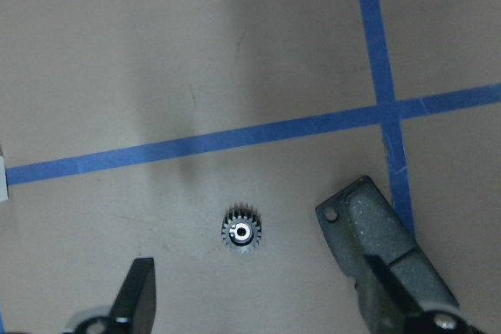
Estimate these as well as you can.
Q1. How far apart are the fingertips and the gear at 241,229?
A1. roughly 65 mm

